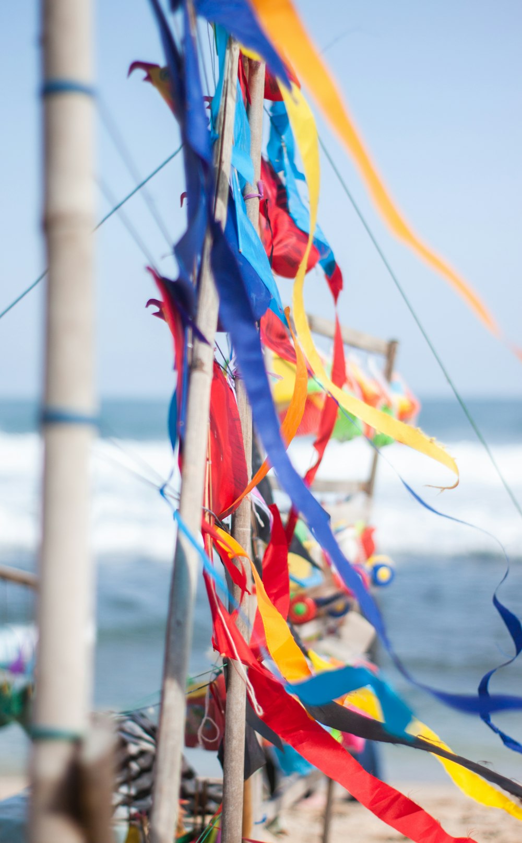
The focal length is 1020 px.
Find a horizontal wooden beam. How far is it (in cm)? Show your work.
Pixel: (332, 486)
Endpoints: (270, 483), (367, 487)
Apparent size = √((367 - 270)² + (487 - 483)²) = 97 px
Real size ≈ 38.6 cm
Depth = focal length × real size / apparent size = 1020 × 38.6 / 97 = 405.9 cm
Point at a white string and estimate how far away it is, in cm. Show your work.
Pixel: (241, 668)
Endpoints: (216, 603), (260, 716)
Apparent size = √((260 - 216)² + (716 - 603)²) = 121 px
Real size ≈ 25.2 cm
Depth = focal length × real size / apparent size = 1020 × 25.2 / 121 = 212.4 cm
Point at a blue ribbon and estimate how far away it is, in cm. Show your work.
Pixel: (292, 176)
Endpoints: (272, 104), (328, 274)
Apparent size = √((328 - 272)² + (274 - 104)²) = 179 px
Real size ≈ 44.3 cm
Depth = focal length × real size / apparent size = 1020 × 44.3 / 179 = 252.4 cm
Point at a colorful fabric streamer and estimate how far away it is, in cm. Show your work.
Pixel: (299, 317)
Endpoints: (283, 94), (458, 476)
Apparent size = √((458 - 283)² + (476 - 94)²) = 420 px
Real size ≈ 88.7 cm
Depth = focal length × real size / apparent size = 1020 × 88.7 / 420 = 215.4 cm
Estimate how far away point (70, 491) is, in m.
1.469
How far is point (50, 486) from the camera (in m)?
1.470
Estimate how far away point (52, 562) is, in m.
1.456
